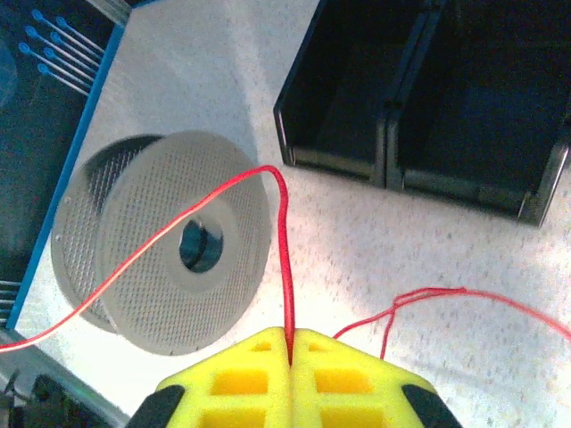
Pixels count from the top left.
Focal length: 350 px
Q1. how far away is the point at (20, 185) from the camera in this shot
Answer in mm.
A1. 686

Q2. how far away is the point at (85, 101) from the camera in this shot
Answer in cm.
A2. 77.0

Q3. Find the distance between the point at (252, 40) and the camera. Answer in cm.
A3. 52.0

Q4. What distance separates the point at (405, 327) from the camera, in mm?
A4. 304

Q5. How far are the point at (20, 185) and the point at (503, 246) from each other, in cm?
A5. 81.8

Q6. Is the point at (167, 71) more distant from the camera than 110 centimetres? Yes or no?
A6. no

